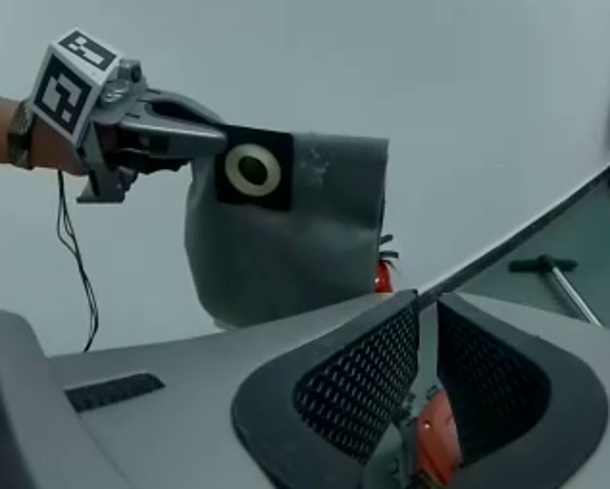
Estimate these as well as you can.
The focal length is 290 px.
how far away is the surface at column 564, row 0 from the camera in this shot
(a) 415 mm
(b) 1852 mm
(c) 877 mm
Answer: a
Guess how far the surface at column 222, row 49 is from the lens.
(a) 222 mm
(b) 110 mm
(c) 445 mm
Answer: c
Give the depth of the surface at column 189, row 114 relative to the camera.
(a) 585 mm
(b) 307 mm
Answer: b
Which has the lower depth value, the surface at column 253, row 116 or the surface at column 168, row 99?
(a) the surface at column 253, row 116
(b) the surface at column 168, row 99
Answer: b
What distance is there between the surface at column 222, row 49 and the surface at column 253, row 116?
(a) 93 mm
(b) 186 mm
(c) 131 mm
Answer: c
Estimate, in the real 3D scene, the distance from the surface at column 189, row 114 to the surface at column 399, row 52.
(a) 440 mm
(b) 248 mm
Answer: a
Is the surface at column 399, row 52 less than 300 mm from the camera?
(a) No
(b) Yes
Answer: a
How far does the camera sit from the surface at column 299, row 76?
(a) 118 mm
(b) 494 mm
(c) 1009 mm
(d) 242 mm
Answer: b
